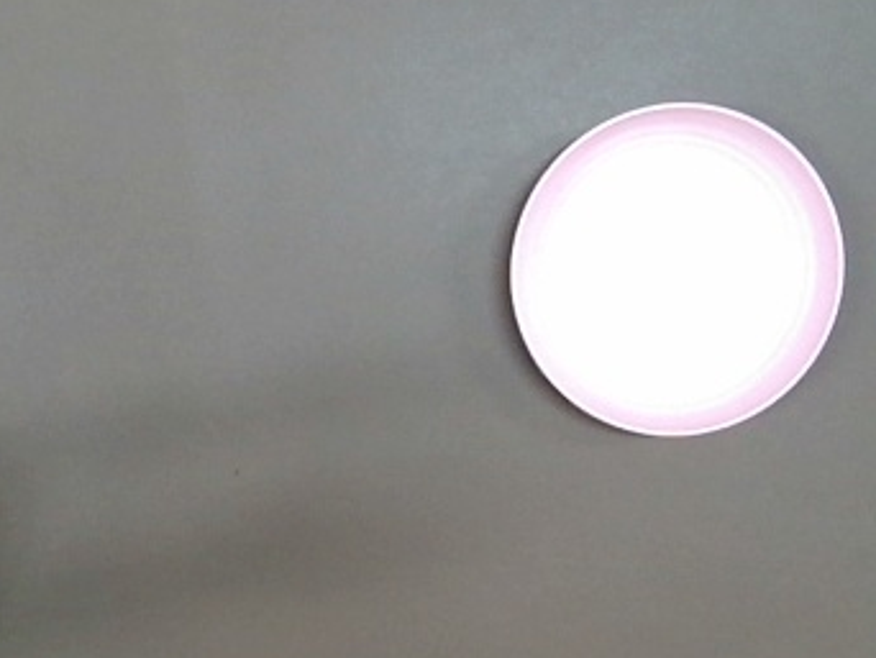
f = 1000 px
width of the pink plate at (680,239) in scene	19.6 centimetres.
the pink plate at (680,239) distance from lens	59.5 centimetres.
